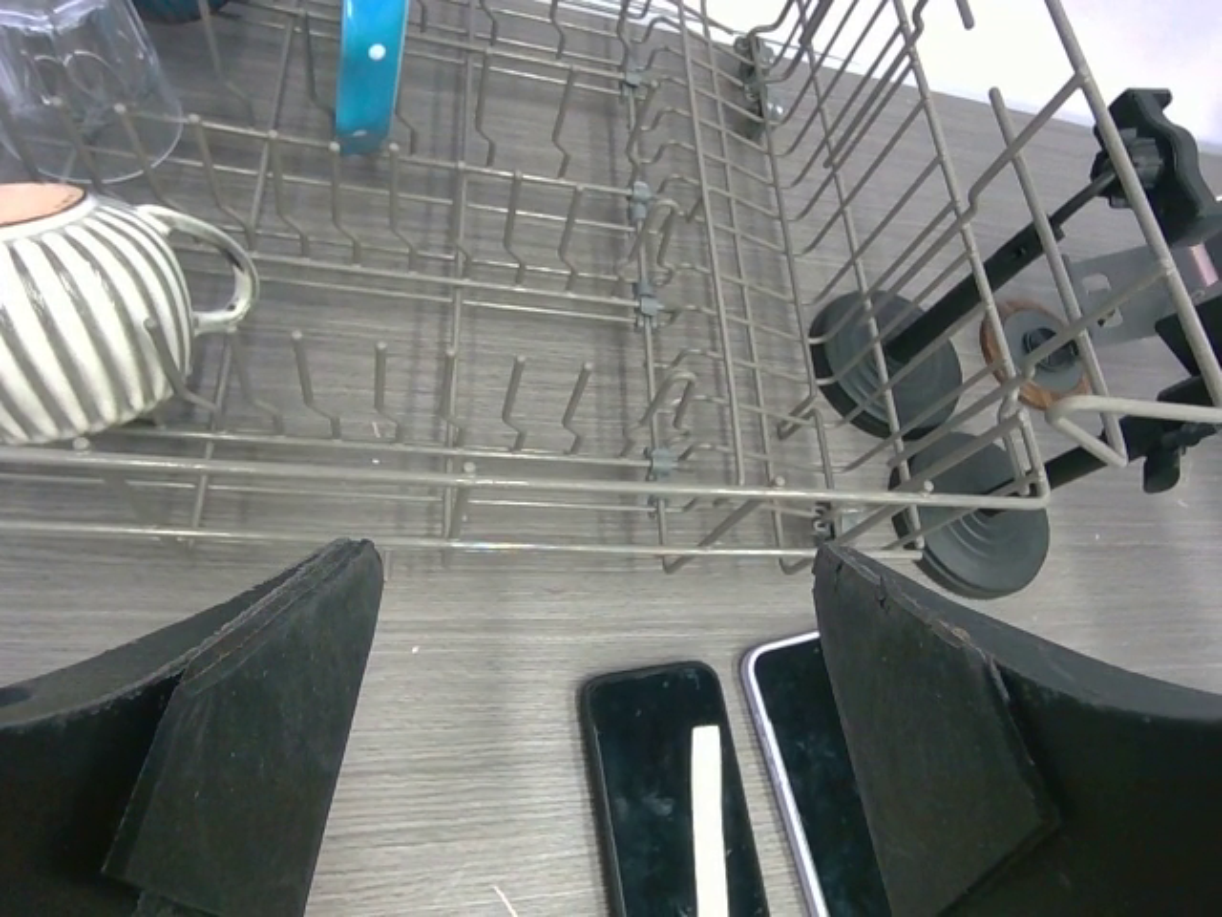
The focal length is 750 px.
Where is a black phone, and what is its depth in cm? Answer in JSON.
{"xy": [663, 765], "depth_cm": 36.6}
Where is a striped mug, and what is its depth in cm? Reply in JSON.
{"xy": [90, 272], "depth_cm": 25.8}
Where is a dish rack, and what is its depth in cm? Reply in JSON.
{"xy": [527, 333], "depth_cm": 44.6}
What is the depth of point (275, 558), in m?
0.36
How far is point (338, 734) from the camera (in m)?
0.13
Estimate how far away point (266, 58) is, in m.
0.46
